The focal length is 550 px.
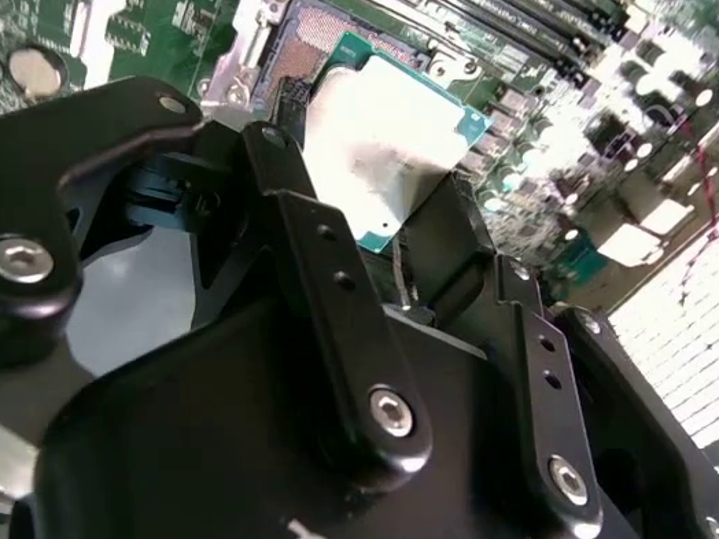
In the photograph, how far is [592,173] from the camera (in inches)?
10.32

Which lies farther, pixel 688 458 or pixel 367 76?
pixel 367 76

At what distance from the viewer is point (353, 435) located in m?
0.063

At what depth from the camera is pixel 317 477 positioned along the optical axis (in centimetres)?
6.4

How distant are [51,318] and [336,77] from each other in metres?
0.100

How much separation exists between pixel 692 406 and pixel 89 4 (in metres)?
0.256

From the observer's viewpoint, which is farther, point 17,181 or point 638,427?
point 638,427

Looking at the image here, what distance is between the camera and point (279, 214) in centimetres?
9.1

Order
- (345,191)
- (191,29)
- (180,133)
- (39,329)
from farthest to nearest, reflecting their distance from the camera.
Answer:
1. (191,29)
2. (345,191)
3. (180,133)
4. (39,329)

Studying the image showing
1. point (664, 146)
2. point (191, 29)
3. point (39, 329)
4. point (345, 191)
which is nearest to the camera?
point (39, 329)

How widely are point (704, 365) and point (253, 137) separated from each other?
20.1cm

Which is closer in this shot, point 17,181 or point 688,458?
point 17,181

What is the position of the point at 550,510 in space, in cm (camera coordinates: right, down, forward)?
(2.4, 3.1, 7.1)

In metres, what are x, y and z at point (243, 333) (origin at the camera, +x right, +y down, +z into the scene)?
(-0.016, 0.009, 0.075)

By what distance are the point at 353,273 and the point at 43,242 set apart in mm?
44

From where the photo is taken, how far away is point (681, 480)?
97 millimetres

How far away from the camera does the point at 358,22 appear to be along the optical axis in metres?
0.209

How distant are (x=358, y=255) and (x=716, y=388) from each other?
0.187 metres

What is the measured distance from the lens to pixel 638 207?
0.251m

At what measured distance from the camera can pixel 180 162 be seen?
10.3cm

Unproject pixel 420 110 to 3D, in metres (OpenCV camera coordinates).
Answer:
(0.016, -0.043, 0.147)

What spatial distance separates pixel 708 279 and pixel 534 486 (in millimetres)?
201

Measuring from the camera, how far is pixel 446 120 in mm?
149
